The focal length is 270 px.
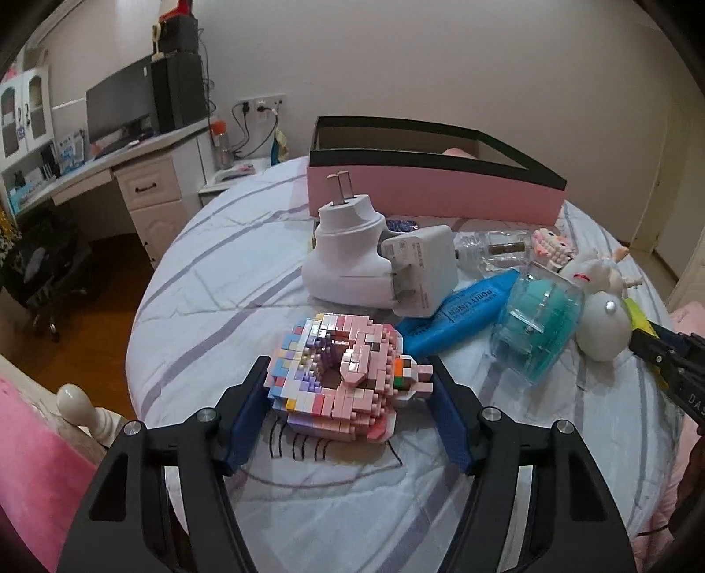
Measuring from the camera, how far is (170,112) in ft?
2.483

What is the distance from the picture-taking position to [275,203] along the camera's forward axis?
23.8cm

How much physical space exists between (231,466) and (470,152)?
494mm

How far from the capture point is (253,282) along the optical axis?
0.515 feet

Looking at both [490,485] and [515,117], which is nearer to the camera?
[490,485]

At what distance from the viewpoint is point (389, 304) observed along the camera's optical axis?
0.413 feet

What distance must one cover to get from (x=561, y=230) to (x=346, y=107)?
1.229m

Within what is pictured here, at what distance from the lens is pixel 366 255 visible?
0.407ft

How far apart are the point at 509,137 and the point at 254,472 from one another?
1.777m

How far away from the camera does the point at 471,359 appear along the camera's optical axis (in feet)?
0.390

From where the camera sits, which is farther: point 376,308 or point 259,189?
point 259,189

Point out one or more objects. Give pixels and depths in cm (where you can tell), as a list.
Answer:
- striped bedspread [211,286]: 15.4 cm
- white plug adapter [347,260]: 12.7 cm
- pink brick model [342,375]: 9.1 cm
- white charger [420,273]: 11.7 cm
- blue highlighter [458,313]: 12.7 cm
- teal clear case [538,326]

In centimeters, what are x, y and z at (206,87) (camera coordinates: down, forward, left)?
(-99.6, 93.0, 68.5)

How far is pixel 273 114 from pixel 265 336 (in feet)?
4.396

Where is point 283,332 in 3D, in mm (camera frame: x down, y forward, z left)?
(21, 131, 30)

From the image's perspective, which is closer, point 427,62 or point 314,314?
point 314,314

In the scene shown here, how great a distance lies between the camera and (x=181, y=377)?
0.354ft

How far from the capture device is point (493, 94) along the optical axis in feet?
3.376
